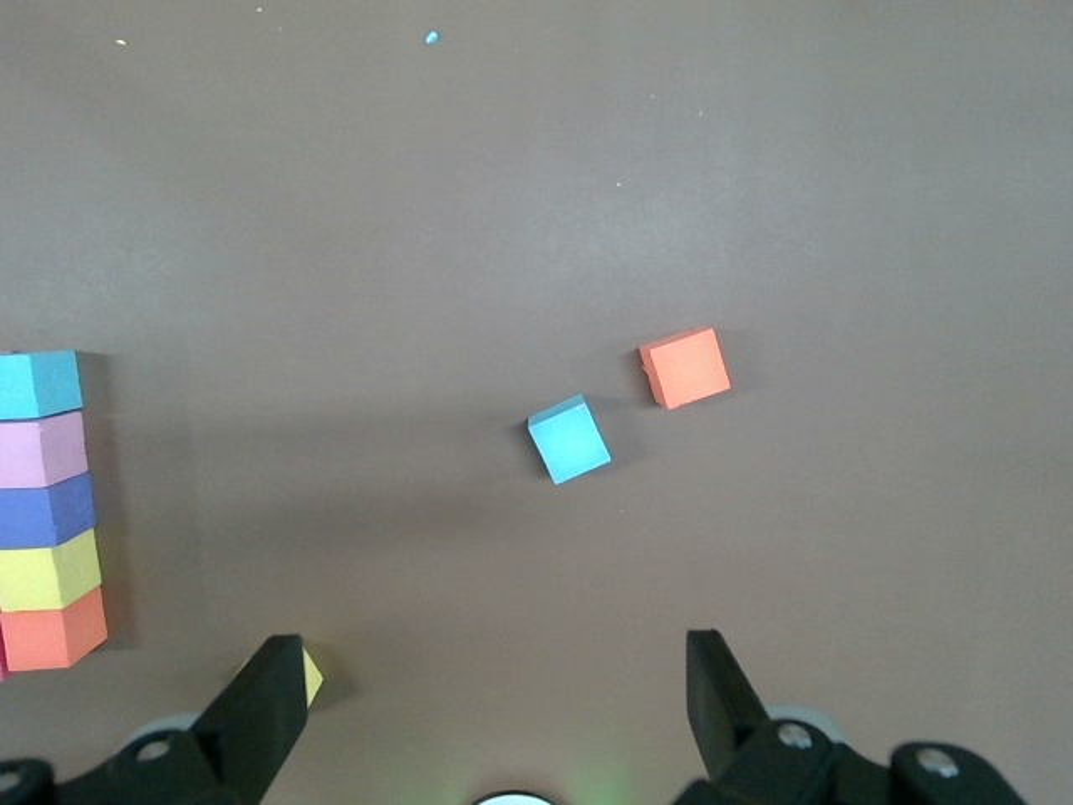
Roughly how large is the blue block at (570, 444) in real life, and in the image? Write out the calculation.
Actual size ≈ 6.6 cm
Endpoints: (553, 407), (583, 471)
Size in pixels = √((583 - 553)² + (471 - 407)²) = 71 px
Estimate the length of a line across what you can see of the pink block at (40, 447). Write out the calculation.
Actual size ≈ 6.2 cm
Endpoints: (38, 420), (44, 485)
Size in pixels = √((44 - 38)² + (485 - 420)²) = 65 px
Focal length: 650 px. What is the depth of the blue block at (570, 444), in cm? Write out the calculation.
Distance from the camera = focal length × actual size / size in pixels = 650 × 6.6 / 71 = 60.4 cm
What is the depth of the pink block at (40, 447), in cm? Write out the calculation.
Distance from the camera = focal length × actual size / size in pixels = 650 × 6.2 / 65 = 62.0 cm
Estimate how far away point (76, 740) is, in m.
0.71
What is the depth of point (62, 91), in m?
0.61
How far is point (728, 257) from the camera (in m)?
0.64
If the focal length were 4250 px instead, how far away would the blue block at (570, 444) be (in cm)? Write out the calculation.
Distance from the camera = focal length × actual size / size in pixels = 4250 × 6.6 / 71 = 395.1 cm
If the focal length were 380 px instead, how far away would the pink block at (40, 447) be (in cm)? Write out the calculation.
Distance from the camera = focal length × actual size / size in pixels = 380 × 6.2 / 65 = 36.2 cm
